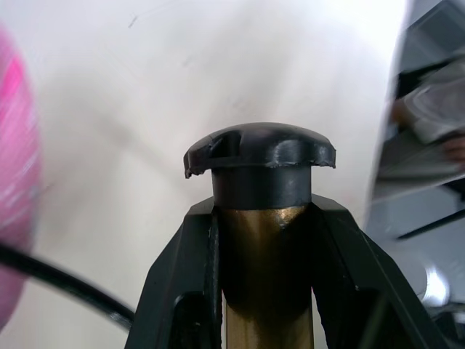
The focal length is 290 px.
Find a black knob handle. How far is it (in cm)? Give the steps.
Position in the image: (261, 148)
Edge pixels: (257, 123), (262, 209)
Span in pixels = √((262 − 257)² + (209 − 123)²) = 86 px
Physical span ≈ 2.1 cm
Depth = focal length × physical span ÷ span in pixels = 290 × 2.1 ÷ 86 = 7.1 cm
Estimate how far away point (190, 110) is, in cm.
22.7
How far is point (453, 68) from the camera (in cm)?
83.7
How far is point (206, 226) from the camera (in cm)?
7.2
